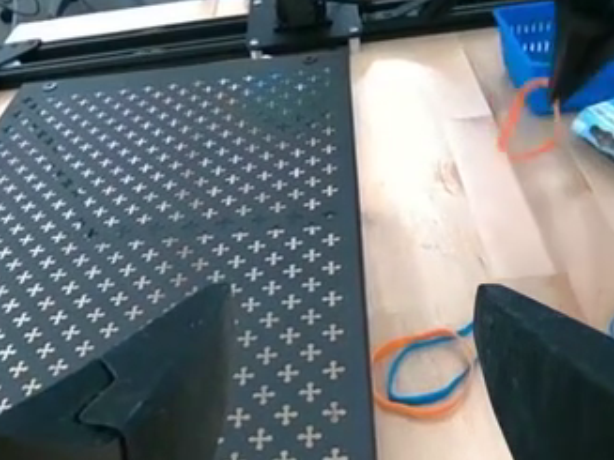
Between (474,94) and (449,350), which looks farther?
(474,94)

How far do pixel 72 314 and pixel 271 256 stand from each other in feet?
0.482

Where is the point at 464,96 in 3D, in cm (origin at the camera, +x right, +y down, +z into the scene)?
(14.7, -12.5, 56.6)

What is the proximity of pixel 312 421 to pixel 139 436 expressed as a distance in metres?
0.298

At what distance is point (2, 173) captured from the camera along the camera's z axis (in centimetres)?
56.8

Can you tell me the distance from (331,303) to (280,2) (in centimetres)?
37.3

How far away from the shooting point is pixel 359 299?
403 mm

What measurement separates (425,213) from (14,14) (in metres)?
3.025

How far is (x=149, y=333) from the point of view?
8.5 centimetres

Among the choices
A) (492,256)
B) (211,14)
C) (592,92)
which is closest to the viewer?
(492,256)

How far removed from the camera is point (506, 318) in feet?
0.303

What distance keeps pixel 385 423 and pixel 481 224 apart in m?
0.172

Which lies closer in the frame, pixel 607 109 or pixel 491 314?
pixel 491 314

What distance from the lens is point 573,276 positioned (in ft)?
1.312

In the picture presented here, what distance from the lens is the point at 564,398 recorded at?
0.078m

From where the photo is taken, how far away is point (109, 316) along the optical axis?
426mm

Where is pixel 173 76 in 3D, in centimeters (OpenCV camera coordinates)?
(-14.7, -17.0, 66.2)

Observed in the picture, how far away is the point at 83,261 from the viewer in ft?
1.539

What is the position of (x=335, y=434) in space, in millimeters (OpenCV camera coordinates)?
(15, 113, 339)

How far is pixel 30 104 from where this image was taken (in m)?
0.659

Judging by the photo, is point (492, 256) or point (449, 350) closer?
point (449, 350)

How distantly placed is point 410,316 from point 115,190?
284 millimetres

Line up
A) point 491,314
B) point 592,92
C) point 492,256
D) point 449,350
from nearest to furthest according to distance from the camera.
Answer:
point 491,314
point 449,350
point 492,256
point 592,92
